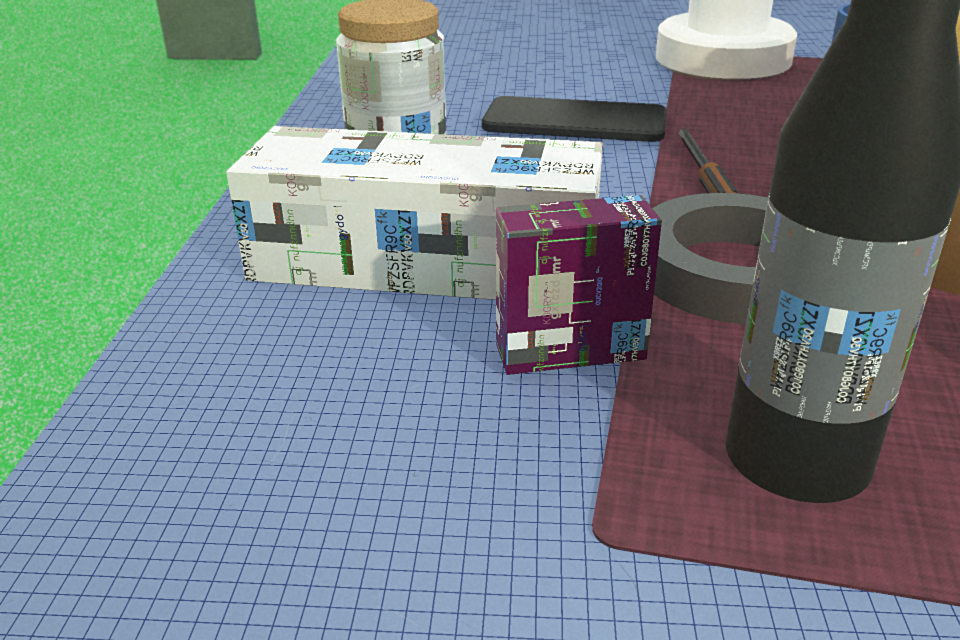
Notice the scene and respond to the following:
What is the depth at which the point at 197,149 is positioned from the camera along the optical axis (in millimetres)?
2539

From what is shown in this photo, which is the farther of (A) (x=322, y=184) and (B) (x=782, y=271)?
(A) (x=322, y=184)

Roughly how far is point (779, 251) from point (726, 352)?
13.4 cm

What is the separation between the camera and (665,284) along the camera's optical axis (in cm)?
47.4

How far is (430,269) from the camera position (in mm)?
481

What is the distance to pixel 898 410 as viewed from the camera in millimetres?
397

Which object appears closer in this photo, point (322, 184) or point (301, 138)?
point (322, 184)

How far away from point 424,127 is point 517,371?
26.1 centimetres

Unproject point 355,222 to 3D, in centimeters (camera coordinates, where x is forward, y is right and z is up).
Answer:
(47.4, -6.7, 5.2)

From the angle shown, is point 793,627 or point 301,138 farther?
point 301,138

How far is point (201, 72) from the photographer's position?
318.1 centimetres

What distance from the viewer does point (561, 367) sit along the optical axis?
0.42m

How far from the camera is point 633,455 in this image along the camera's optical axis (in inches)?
14.68

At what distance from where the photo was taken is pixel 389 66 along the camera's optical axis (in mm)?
589

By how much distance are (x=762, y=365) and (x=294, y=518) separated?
0.19m

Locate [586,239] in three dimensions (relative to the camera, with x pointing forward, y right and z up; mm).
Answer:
(390, 47, 36)

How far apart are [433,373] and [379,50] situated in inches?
10.32
